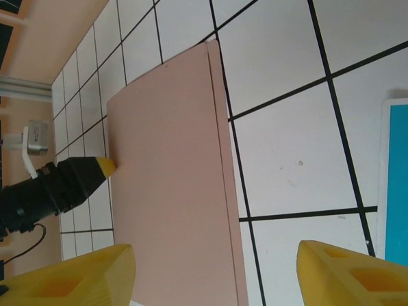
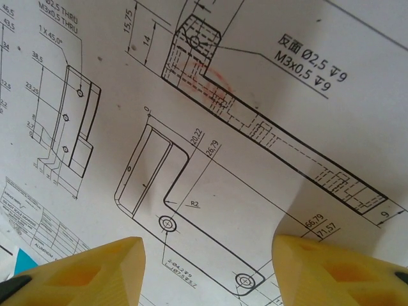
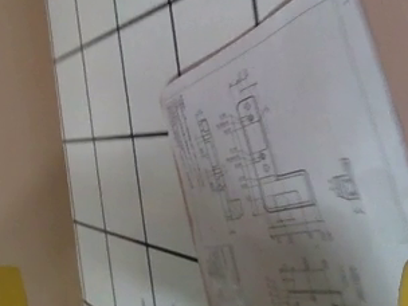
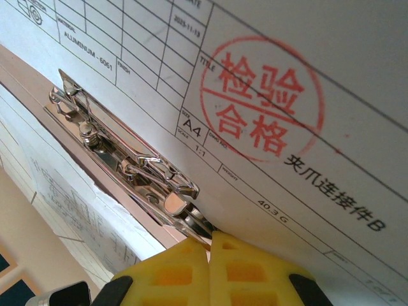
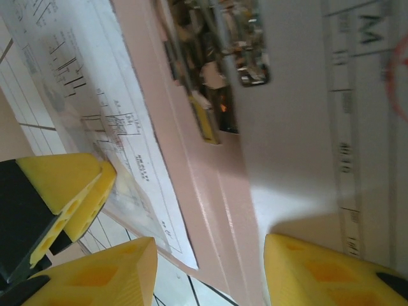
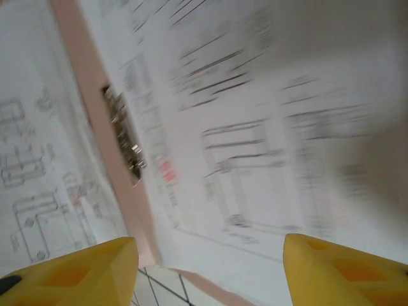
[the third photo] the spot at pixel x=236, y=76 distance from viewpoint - 342mm
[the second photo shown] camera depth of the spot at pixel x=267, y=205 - 83mm
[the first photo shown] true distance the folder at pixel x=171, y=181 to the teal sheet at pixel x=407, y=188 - 246mm
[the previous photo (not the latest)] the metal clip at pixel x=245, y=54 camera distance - 70mm
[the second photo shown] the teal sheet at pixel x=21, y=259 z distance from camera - 194mm
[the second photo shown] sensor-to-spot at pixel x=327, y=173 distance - 71mm
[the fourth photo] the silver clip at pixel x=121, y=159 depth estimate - 104mm
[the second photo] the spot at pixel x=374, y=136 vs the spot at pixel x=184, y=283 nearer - the spot at pixel x=374, y=136
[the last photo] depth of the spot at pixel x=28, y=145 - 271mm
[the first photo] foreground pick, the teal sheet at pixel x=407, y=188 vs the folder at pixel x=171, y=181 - the teal sheet
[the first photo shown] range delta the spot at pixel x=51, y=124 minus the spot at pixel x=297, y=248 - 537mm
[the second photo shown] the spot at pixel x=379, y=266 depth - 65mm
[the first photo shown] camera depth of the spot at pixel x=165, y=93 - 354mm
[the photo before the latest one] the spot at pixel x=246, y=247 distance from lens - 111mm
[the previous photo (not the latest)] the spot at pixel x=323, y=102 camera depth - 62mm
